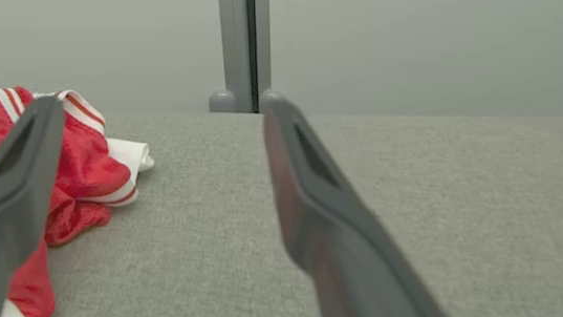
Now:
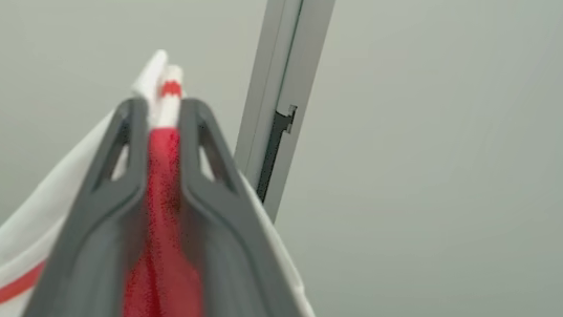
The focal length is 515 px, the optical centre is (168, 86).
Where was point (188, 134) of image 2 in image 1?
on the gripper
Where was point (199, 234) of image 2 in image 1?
on the gripper
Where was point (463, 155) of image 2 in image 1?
out of view
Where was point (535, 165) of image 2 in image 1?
out of view
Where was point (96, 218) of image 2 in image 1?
on the gripper
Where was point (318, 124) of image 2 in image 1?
out of view
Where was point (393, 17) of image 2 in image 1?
out of view
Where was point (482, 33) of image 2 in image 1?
out of view
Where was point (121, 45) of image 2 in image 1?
out of view
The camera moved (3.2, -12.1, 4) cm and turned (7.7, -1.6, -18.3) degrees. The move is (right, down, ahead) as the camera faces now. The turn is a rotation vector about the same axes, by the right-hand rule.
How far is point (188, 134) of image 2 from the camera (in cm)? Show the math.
In image 1: it moves with the camera, so can't triangulate
Depth by eye ≈ 9.2 cm
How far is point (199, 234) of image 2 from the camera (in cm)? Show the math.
In image 1: it moves with the camera, so can't triangulate
Depth by eye ≈ 7.5 cm
